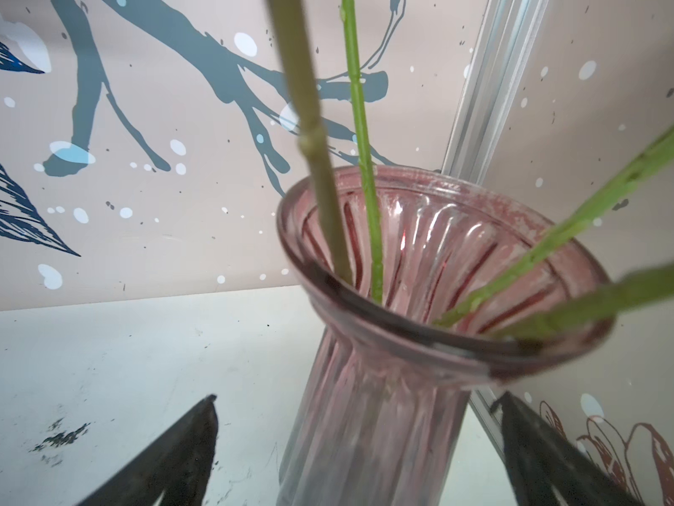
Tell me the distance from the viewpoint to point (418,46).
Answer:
11.1 in
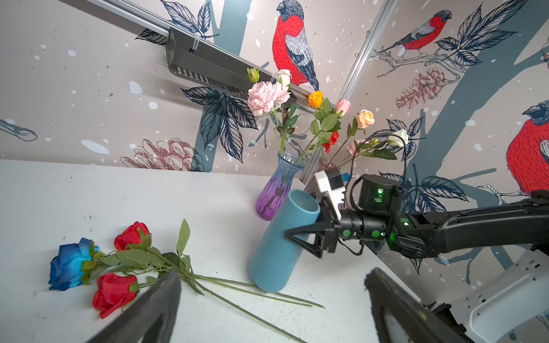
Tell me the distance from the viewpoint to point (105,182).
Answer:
21.3 in
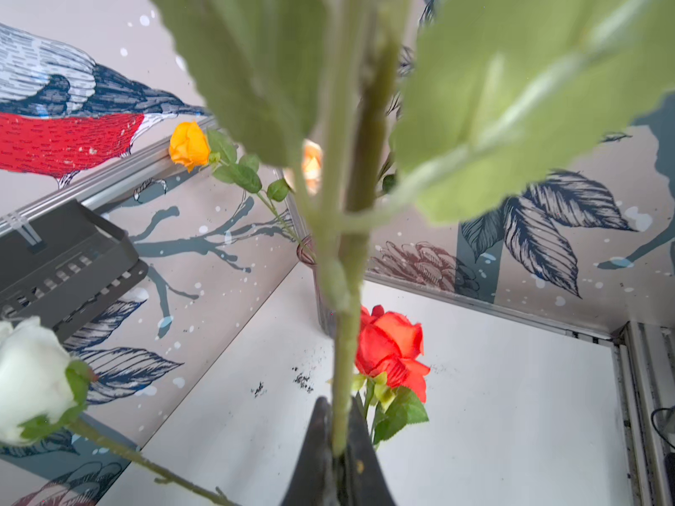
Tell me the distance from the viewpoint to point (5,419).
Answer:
5.3 in
